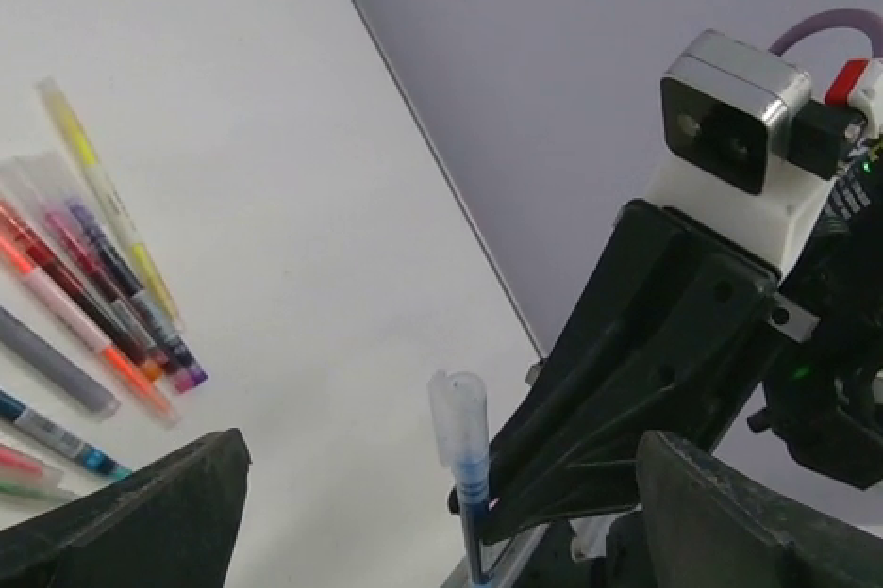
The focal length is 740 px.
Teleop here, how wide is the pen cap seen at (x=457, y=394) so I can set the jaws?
About 1.3 centimeters across.
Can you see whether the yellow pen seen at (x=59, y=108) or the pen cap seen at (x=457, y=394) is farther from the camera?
The yellow pen.
